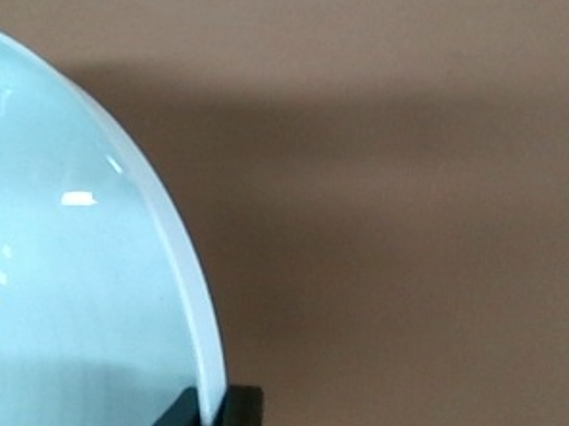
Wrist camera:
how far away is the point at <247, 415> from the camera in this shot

Approximately 146 millimetres

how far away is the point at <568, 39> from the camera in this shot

Approximately 308 millimetres

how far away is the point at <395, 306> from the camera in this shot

Approximately 342 millimetres

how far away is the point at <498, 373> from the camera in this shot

Approximately 352 millimetres

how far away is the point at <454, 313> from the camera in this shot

Approximately 344 millimetres

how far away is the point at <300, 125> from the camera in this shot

Approximately 318 millimetres

